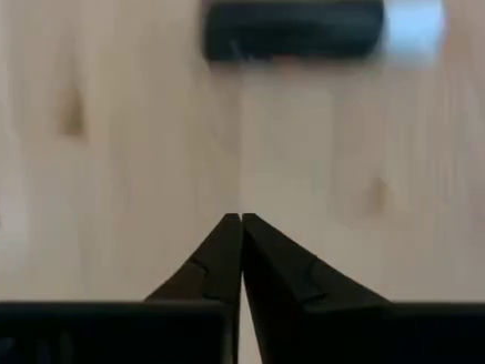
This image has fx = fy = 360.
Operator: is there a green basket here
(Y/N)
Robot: N.
